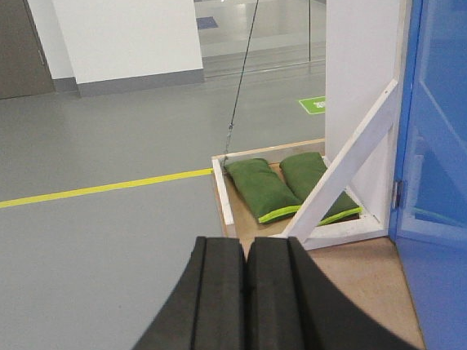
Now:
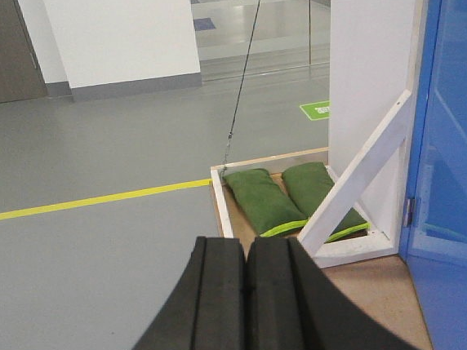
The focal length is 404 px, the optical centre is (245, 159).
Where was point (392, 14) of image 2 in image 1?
[381, 9]
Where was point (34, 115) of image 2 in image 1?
[42, 109]
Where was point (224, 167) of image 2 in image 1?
[225, 157]
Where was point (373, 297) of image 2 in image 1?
[363, 274]
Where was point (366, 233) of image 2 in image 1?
[358, 217]
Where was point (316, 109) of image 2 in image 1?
[314, 104]
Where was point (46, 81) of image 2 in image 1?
[54, 77]
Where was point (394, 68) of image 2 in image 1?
[383, 60]
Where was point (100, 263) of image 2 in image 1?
[108, 245]
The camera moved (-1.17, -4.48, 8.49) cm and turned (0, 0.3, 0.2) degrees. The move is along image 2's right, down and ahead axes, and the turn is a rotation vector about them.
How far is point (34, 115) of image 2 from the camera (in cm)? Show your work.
In image 1: (42, 109)
Lens distortion: small
Without the rotation = (42, 109) rotated by (0, -0.3, -0.2) degrees = (39, 110)
Disparity in x = 39 - 34 = 5 px, too small to triangulate
Depth: about 288.1 cm
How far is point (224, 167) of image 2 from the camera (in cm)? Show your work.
In image 1: (225, 157)
Lens distortion: small
Without the rotation = (225, 157) rotated by (0, -0.3, -0.2) degrees = (223, 157)
Disparity in y = 157 - 167 = -10 px
Pixels from centre = 157 - 159 = -2 px
Depth = (focal length * move down - pixels from centre * move ahead) / disparity = (404 * (-4.48) - (-2) * 8.49) / (-10) = (-1809.92 - (-16.98)) / (-10) = -1792.94 / (-10) = 179.3 cm
